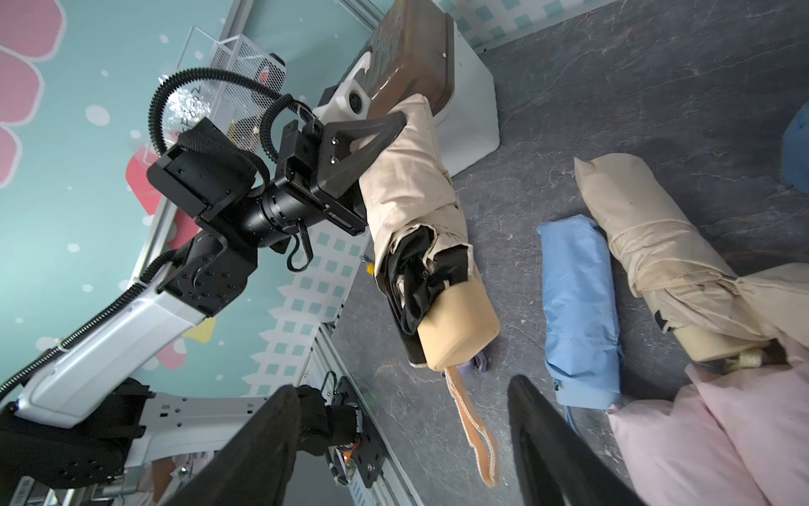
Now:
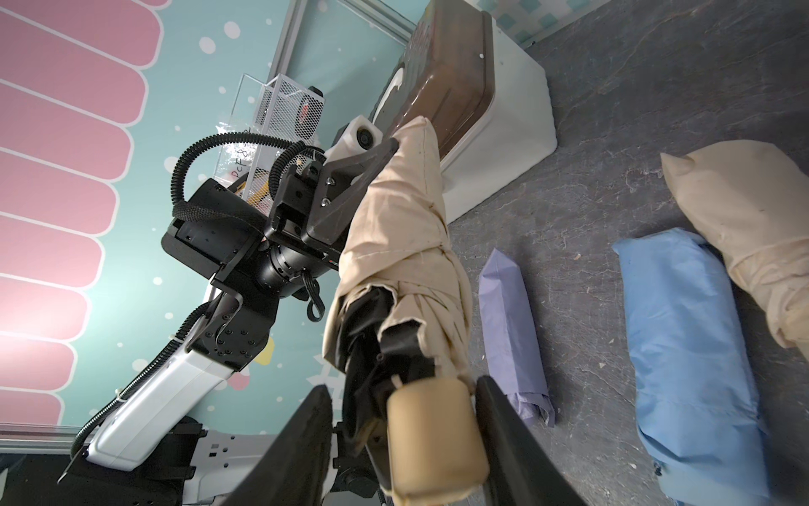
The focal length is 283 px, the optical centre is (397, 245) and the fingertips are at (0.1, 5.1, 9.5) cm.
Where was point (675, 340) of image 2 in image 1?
[573, 294]
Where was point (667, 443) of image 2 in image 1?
[563, 367]
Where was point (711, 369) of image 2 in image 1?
[594, 313]
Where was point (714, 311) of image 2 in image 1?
[599, 274]
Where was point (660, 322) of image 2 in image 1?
[565, 282]
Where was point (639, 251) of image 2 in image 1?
[554, 231]
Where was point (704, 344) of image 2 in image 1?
[591, 296]
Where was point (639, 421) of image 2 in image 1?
[547, 356]
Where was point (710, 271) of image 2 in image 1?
[598, 245]
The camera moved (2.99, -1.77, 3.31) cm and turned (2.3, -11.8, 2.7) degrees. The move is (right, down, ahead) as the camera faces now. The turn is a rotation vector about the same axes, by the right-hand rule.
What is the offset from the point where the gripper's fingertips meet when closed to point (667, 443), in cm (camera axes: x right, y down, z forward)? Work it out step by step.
Same point in image 1: (563, 367)
Lens distortion: small
With the camera's turn undone = (563, 367) rotated by (-2.3, 11.8, -2.7) degrees = (666, 392)
Parallax in y = 392 - 443 = -51 px
Pixels from centre = 392 - 245 = 147 px
Depth = (focal length · move down - pixels from centre · move ahead) / parallax = (283 · (-1.77) - 147 · 3.31) / (-51) = (-500.91 - 486.57) / (-51) = -987.48 / (-51) = 19.4 cm
Right of the camera ≈ 18.5 cm
Down from the camera ≈ 12.7 cm
From the fingertips = (right, down, depth) - fingertips = (18.5, 12.7, 19.4) - (0.1, 5.1, 9.5) = (18.4, 7.6, 9.9) cm
Is that point where the fingertips would close? no
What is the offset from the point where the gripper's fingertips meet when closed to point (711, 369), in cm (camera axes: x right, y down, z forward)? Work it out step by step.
Same point in image 1: (594, 313)
Lens distortion: small
With the camera's turn undone = (594, 313) rotated by (-2.3, 11.8, -2.7) degrees = (704, 327)
Parallax in y = 327 - 369 = -42 px
Pixels from centre = 327 - 245 = 82 px
Depth = (focal length · move down - pixels from centre · move ahead) / parallax = (283 · (-1.77) - 82 · 3.31) / (-42) = (-500.91 - 271.42) / (-42) = -772.33 / (-42) = 18.4 cm
Right of the camera ≈ 20.5 cm
Down from the camera ≈ 7.6 cm
From the fingertips = (right, down, depth) - fingertips = (20.5, 7.6, 18.4) - (0.1, 5.1, 9.5) = (20.4, 2.5, 8.9) cm
Is that point where the fingertips would close? no
